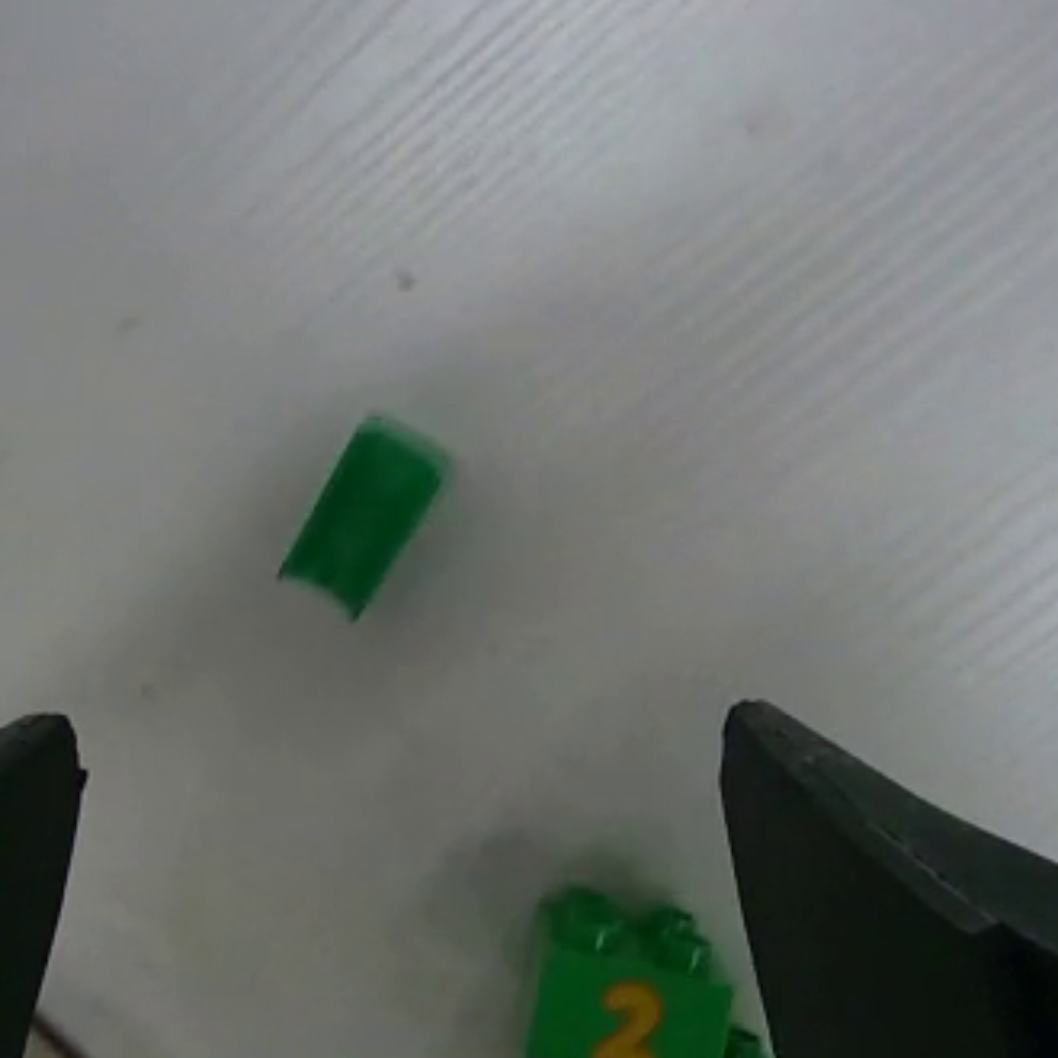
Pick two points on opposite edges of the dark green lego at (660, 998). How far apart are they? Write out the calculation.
True size ≈ 3.2 cm
Endpoints: (539, 971), (730, 1014)
Size in pixels = √((730 - 539)² + (1014 - 971)²) = 196 px
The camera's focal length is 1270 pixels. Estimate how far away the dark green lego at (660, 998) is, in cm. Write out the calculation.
Distance = focal length · true size / size in pixels = 1270 · 3.2 / 196 = 20.7 cm
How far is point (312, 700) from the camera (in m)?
0.23
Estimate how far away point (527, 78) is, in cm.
19.9
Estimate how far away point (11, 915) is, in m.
0.12
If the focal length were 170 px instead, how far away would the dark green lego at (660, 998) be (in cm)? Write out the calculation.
Distance = focal length · true size / size in pixels = 170 · 3.2 / 196 = 2.8 cm
